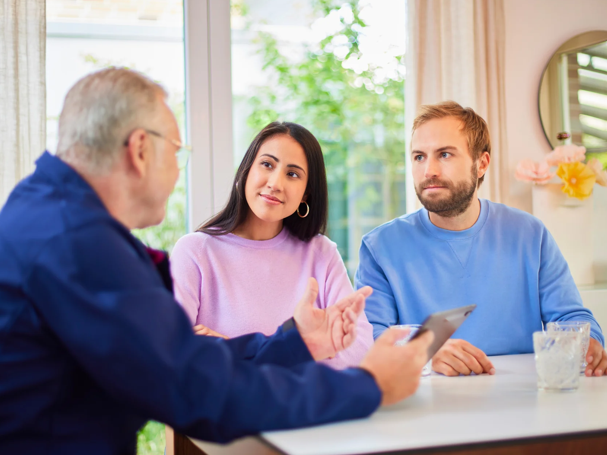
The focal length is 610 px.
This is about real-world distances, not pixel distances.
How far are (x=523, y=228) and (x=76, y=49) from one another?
79.4 inches

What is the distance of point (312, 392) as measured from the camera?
3.09 ft

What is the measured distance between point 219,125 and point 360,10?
102cm

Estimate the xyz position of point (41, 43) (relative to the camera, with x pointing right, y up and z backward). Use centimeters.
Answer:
(-104, 74, -244)

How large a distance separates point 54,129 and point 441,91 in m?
1.80

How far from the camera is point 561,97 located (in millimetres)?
3243

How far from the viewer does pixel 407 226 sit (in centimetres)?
217

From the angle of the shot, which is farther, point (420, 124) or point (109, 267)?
point (420, 124)

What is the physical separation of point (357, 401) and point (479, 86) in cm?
244

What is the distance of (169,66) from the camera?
2.87 meters

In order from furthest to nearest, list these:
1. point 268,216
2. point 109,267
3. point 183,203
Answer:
point 183,203
point 268,216
point 109,267

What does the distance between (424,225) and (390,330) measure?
3.64 feet

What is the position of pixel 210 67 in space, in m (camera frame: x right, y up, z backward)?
(-0.44, 0.75, -2.86)

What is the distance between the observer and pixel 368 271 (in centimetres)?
210

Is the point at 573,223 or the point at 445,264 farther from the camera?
the point at 573,223

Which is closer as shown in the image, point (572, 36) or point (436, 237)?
point (436, 237)

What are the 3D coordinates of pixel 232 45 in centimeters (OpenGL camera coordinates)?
(-34, 88, -297)

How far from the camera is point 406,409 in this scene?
1.08m

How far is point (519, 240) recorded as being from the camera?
2.11m

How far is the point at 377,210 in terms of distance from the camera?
3.30m

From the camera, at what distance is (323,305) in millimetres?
2058

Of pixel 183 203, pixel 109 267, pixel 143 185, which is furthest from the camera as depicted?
pixel 183 203

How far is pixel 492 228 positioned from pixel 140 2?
6.13 ft
